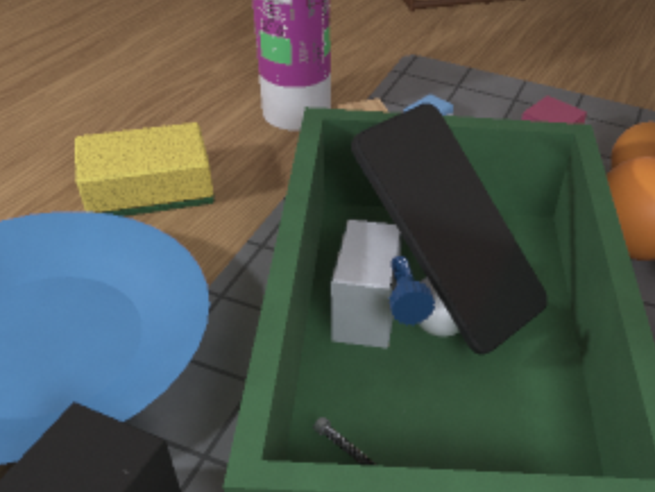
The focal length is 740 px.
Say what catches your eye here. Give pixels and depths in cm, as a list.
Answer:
- plate (19, 334): 46.8 cm
- sponge (143, 171): 54.6 cm
- block (363, 284): 42.2 cm

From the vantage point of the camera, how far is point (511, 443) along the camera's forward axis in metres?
0.40

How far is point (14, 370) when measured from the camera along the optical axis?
446 mm

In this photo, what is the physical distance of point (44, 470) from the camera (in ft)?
1.08

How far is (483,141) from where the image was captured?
51.6 cm

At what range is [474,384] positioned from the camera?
1.414 feet

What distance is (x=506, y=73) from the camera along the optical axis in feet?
2.40

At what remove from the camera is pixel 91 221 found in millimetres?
521

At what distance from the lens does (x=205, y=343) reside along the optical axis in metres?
0.46
